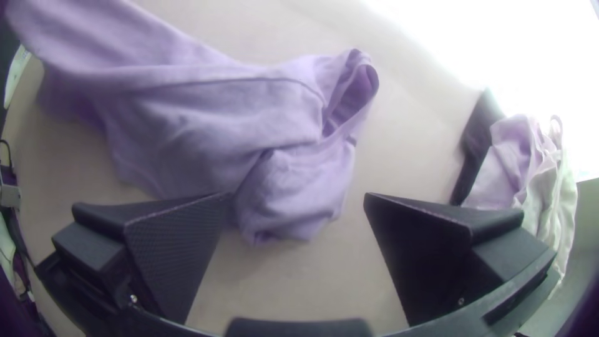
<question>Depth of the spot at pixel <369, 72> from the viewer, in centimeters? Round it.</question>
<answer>17 centimeters</answer>
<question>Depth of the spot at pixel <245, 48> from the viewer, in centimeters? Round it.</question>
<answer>21 centimeters</answer>
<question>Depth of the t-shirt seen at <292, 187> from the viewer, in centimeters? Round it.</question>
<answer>13 centimeters</answer>
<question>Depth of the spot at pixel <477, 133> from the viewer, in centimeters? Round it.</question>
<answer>23 centimeters</answer>
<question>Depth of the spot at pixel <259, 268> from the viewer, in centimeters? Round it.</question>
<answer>17 centimeters</answer>
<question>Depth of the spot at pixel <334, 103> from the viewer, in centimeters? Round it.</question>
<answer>18 centimeters</answer>
